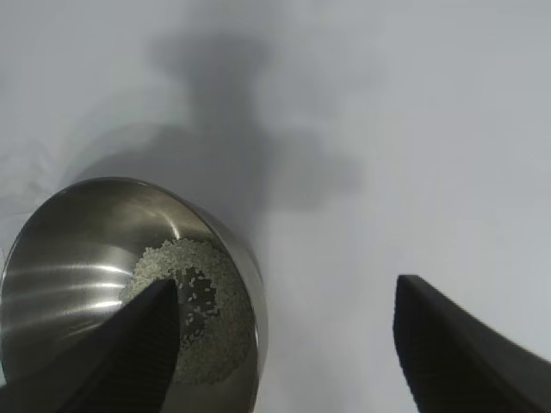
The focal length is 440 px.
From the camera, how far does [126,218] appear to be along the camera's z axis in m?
0.34

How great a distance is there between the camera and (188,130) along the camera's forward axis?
1.211ft

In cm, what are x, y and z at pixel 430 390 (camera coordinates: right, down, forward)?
(3.4, 4.3, 9.9)

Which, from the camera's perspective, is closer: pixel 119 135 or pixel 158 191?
pixel 158 191

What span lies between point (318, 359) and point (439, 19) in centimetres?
26.0

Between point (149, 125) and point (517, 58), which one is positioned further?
point (149, 125)

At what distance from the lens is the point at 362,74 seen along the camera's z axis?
0.33 m

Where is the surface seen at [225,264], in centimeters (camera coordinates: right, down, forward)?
(-4.1, 5.3, 34.4)

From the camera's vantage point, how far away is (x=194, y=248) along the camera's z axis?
0.35m

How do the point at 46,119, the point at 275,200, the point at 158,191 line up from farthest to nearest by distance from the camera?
1. the point at 46,119
2. the point at 275,200
3. the point at 158,191

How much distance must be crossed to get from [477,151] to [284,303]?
17.5 cm

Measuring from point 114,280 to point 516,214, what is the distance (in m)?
0.30

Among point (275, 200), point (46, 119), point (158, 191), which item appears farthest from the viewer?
point (46, 119)

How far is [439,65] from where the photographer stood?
0.32m

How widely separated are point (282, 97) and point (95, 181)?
0.502 feet

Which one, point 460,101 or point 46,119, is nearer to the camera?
point 460,101

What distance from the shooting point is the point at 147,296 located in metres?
0.11

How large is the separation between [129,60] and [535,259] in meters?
0.35

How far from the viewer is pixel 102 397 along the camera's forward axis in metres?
0.07

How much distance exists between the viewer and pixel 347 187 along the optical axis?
32.8 centimetres

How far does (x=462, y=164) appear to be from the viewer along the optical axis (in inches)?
12.06

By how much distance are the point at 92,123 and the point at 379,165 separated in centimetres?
25.5

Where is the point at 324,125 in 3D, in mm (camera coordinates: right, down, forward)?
(35, -55, 337)
